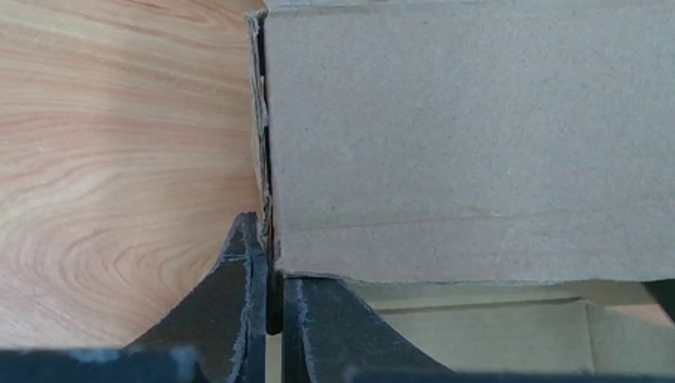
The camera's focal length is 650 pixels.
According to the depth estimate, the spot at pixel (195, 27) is 0.219 m from the camera.
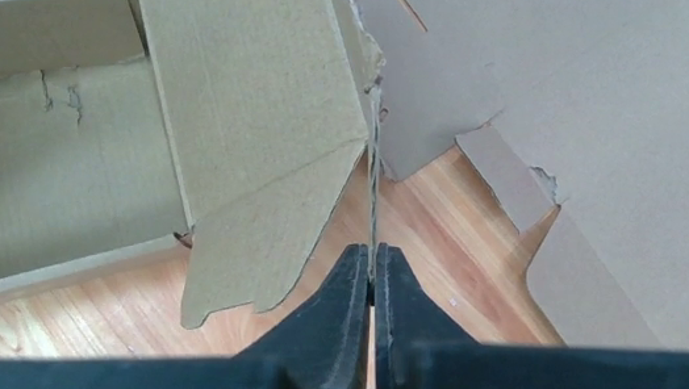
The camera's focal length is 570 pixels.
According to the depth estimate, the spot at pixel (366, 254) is 0.136 m from the camera.
